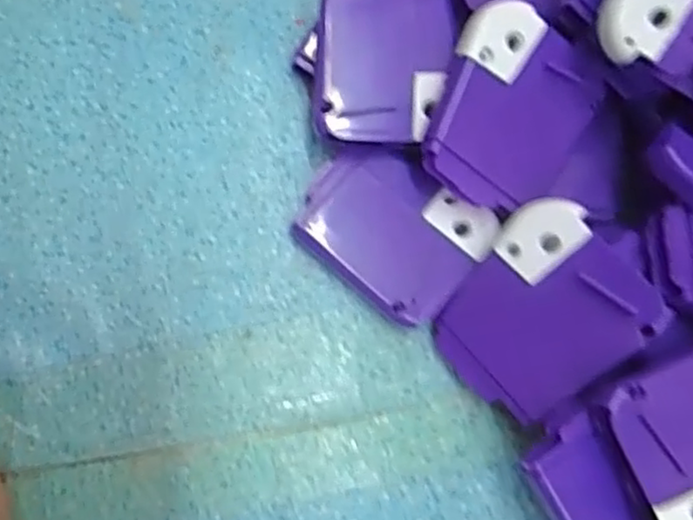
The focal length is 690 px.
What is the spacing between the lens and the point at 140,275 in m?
0.239

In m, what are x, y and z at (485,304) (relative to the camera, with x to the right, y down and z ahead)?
(0.043, 0.014, 0.238)

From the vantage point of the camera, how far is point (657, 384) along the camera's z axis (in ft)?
0.707

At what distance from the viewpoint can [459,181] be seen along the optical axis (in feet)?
0.773

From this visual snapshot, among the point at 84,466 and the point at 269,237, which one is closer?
the point at 84,466

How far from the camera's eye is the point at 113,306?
0.235 m

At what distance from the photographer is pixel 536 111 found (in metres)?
0.241

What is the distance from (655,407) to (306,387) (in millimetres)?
103

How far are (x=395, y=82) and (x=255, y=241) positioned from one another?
7.4cm

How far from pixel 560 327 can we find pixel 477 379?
0.032 m

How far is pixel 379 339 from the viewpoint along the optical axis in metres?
0.249

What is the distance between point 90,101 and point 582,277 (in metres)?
0.181

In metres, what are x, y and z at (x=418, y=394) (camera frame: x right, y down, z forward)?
(0.023, 0.047, 0.248)

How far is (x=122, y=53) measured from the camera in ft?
0.829

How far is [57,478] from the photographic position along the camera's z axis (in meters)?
0.221

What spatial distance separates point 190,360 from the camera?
0.776 ft

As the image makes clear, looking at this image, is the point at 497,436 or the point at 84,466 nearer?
the point at 84,466

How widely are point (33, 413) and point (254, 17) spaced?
169 millimetres

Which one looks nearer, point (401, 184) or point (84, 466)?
point (84, 466)

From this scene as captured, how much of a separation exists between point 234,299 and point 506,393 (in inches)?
3.74

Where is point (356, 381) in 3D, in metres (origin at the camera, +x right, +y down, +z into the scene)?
(0.001, 0.042, 0.245)
